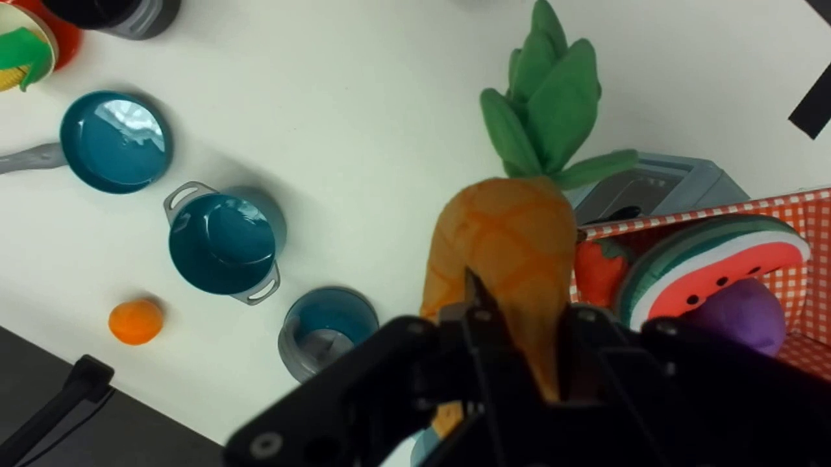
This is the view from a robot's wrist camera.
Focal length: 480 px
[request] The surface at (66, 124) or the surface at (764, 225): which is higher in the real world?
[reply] the surface at (764, 225)
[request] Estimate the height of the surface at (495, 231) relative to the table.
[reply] 0.444 m
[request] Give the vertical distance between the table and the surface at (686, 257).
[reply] 0.295 m
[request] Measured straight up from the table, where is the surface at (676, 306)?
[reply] 0.290 m
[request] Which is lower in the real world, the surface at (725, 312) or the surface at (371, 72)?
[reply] the surface at (371, 72)
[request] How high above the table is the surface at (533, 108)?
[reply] 0.398 m
